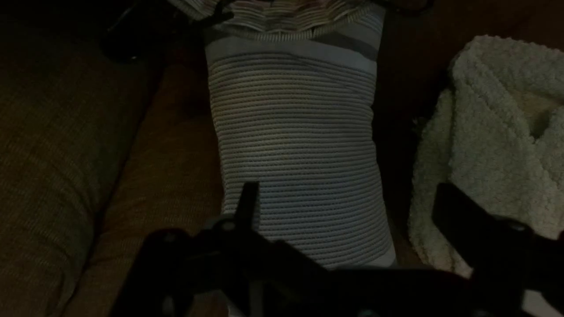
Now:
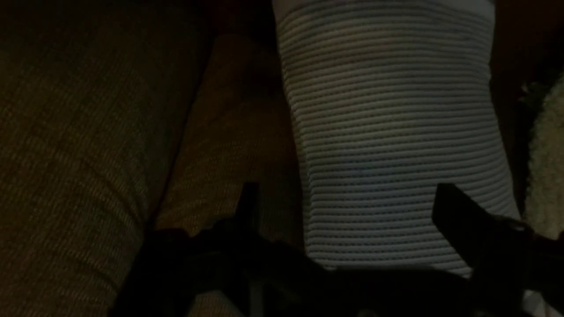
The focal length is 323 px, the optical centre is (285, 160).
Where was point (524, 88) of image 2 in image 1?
[415, 121]
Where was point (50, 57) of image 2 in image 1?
[28, 85]
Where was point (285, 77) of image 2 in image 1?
[212, 107]
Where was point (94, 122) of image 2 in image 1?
[59, 134]
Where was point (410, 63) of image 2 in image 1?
[302, 102]
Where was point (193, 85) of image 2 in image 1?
[142, 107]
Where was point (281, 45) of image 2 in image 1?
[209, 82]
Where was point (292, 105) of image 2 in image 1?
[216, 127]
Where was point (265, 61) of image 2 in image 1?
[204, 91]
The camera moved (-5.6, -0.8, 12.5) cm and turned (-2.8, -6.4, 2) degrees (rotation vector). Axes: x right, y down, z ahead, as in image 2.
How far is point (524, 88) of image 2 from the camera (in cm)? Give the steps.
Match in image 1: (415, 121)
Lens distortion: small
Corrected for the turn = (415, 121) rotated by (2.8, 6.4, -2) degrees = (458, 97)
Disparity in x = 458 - 524 = -66 px
Pixels from centre = 458 - 285 = 173 px
Depth = (focal length * move right - pixels from centre * move ahead) / disparity = (323 * (-5.6) - 173 * 12.5) / (-66) = (-1808.8 - 2162.5) / (-66) = -3971.3 / (-66) = 60.2 cm
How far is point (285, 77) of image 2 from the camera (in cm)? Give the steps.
Match in image 1: (212, 107)
Lens distortion: small
Corrected for the turn = (212, 107) rotated by (2.8, 6.4, -2) degrees = (247, 94)
Disparity in x = 247 - 285 = -38 px
Pixels from centre = 247 - 285 = -38 px
Depth = (focal length * move right - pixels from centre * move ahead) / disparity = (323 * (-5.6) - (-38) * 12.5) / (-38) = (-1808.8 - (-475)) / (-38) = -1333.8 / (-38) = 35.1 cm
